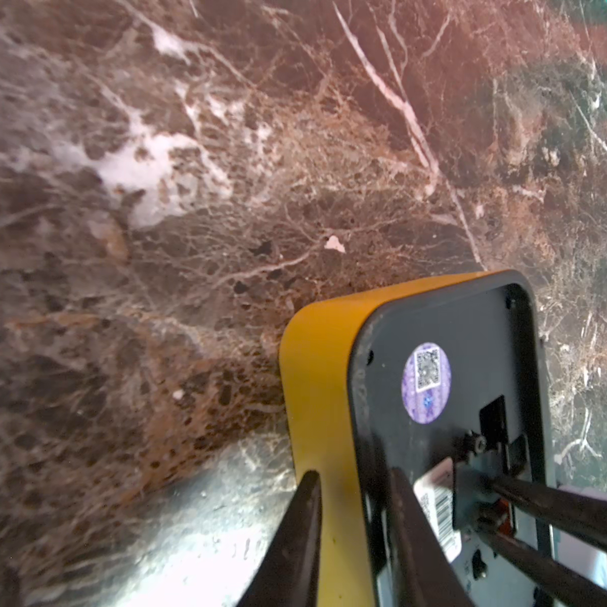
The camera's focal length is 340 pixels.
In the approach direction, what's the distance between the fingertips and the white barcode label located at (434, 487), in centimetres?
0.9cm
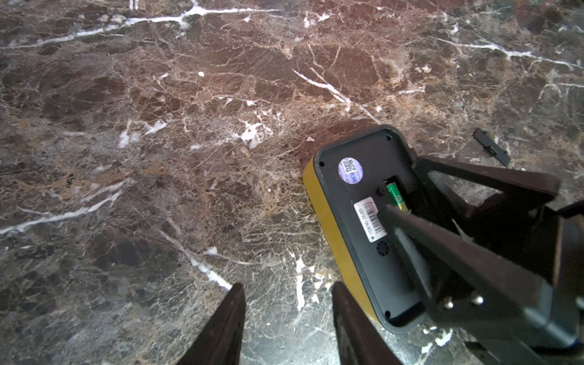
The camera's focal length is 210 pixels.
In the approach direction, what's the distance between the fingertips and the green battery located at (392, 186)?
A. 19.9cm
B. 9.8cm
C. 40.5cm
B
